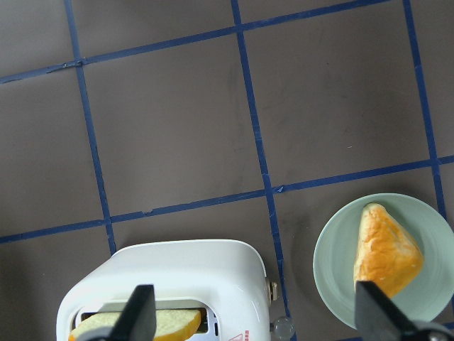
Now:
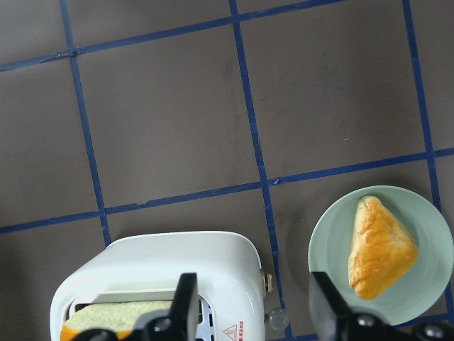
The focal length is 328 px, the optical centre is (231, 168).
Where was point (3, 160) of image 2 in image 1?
[10, 169]
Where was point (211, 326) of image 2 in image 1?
[217, 335]
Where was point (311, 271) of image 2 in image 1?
[316, 279]
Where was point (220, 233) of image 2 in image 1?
[225, 241]
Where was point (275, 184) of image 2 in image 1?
[279, 192]
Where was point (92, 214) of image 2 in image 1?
[97, 223]
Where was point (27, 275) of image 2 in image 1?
[33, 283]
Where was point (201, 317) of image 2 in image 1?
[206, 326]
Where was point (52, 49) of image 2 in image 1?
[59, 60]
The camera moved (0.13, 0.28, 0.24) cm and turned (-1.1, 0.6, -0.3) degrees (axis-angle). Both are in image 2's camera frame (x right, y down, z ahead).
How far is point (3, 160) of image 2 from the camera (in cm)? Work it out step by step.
In image 1: (10, 169)
Lens distortion: small
With the camera's turn undone = (10, 169) rotated by (1.1, -0.6, 0.3) degrees = (5, 162)
Disparity in x = 5 - 3 = 2 px, too small to triangulate
Estimated depth ≈ 49.5 cm
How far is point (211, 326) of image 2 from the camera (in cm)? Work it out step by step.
In image 1: (217, 335)
Lens distortion: small
With the camera's turn undone = (217, 335) rotated by (1.1, -0.6, 0.3) degrees = (213, 327)
Disparity in x = 213 - 211 = 2 px, too small to triangulate
Estimated depth ≈ 33.0 cm
